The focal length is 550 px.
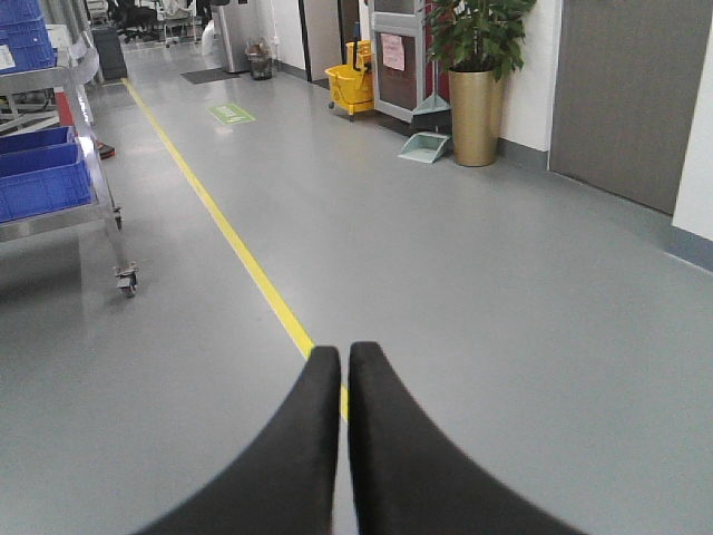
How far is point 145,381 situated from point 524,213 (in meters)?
1.774

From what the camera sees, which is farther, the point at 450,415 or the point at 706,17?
the point at 706,17

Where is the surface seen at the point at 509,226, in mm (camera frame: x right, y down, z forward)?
(733, -73, 2452)

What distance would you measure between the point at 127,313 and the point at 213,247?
0.536m

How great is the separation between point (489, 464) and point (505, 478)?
0.050 meters

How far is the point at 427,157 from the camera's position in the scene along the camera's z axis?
130.21 inches

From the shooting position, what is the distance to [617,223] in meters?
2.414

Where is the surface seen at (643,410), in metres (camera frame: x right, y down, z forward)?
(0.778, 0.436, 1.448)

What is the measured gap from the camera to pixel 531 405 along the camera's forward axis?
58.73 inches

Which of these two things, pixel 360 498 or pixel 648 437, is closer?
pixel 360 498

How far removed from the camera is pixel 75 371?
69.57 inches

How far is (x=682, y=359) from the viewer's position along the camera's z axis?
1.615m

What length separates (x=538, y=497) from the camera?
1241 millimetres

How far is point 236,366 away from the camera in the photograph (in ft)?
5.667

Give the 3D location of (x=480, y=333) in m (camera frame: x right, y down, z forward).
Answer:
(0.440, 0.293, 1.785)

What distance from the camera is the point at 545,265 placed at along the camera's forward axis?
213.0 cm

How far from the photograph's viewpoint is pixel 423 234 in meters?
2.440

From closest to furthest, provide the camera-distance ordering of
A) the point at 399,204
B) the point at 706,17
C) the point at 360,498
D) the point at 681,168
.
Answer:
the point at 360,498
the point at 706,17
the point at 681,168
the point at 399,204

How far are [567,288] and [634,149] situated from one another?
0.904 meters

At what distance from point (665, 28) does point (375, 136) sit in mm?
1938

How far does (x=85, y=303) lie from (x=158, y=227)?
2.171ft

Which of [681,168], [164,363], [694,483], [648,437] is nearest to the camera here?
[694,483]

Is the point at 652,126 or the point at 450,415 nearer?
the point at 450,415
